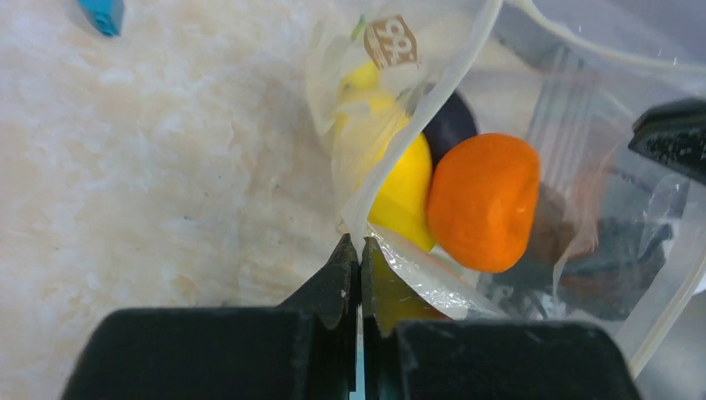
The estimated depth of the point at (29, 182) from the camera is 27.3 cm.
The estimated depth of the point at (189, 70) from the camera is 32.7 cm.
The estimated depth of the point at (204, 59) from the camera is 33.3 cm.
